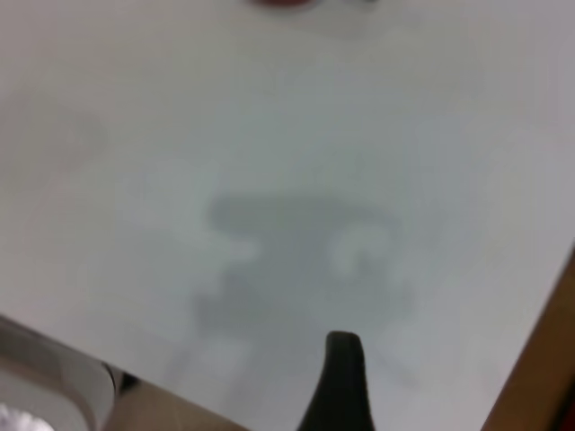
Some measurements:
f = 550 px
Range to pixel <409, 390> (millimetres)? 429 millimetres.
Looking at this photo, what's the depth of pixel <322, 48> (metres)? 0.419 metres.
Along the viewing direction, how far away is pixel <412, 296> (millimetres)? 429 millimetres.
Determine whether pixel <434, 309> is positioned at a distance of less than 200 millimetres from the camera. No.
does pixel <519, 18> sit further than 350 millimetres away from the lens Yes.
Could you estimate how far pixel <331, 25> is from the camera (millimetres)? 421 millimetres.
